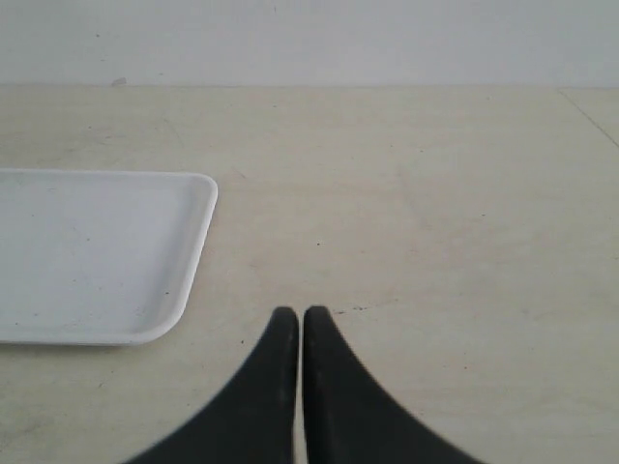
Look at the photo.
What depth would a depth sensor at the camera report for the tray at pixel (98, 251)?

0.382 metres

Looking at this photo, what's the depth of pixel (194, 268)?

0.365 metres

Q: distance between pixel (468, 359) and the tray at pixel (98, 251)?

0.286 metres

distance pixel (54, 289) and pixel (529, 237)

0.372 metres

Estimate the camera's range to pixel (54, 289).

0.350 metres

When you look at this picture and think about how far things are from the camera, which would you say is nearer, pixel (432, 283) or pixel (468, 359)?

pixel (468, 359)

